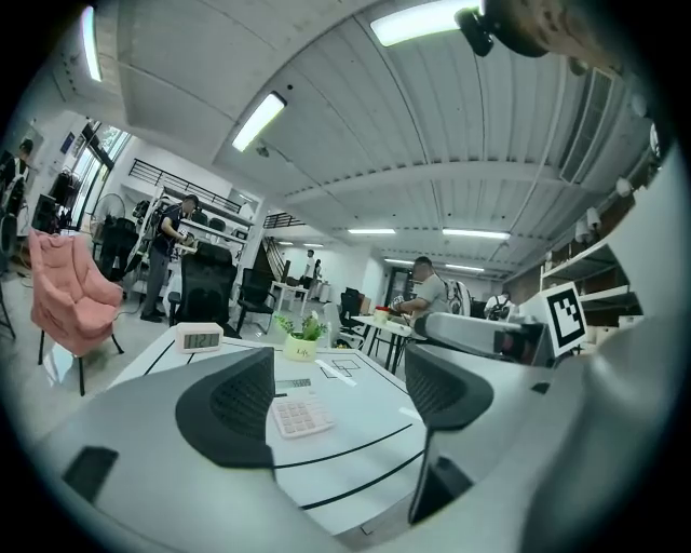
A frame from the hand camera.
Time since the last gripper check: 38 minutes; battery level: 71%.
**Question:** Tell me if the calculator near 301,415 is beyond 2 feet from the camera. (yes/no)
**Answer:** No

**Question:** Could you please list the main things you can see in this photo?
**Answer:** There is a table with a calculator, a digital clock and a potted plant, along with a pink armchair, black office chairs, shelves and several people.

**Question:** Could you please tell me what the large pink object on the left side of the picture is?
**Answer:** It is a pink cushioned armchair.

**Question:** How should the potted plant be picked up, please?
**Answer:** Gently by its pot, keeping it upright.

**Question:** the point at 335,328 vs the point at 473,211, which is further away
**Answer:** The point at 473,211

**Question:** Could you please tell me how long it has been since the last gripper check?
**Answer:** 38 minutes.

